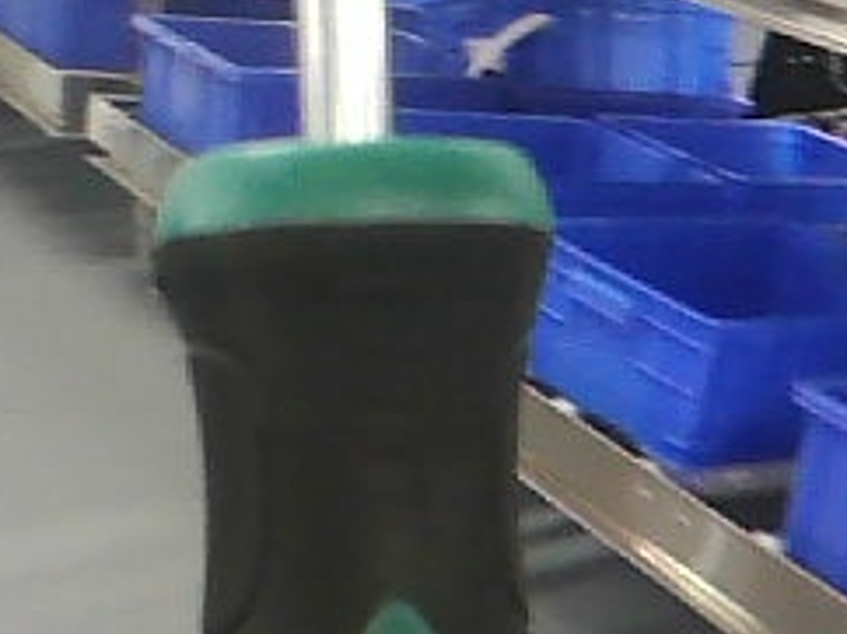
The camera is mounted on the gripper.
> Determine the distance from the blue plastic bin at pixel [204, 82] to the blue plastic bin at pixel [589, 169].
~55.0 cm.
